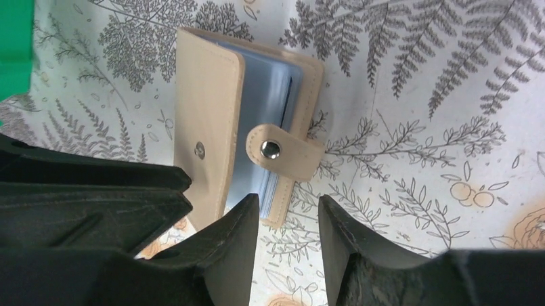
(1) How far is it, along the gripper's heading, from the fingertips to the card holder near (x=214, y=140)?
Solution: 0.015 m
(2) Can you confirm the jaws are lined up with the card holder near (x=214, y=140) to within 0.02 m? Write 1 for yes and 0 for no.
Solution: 0
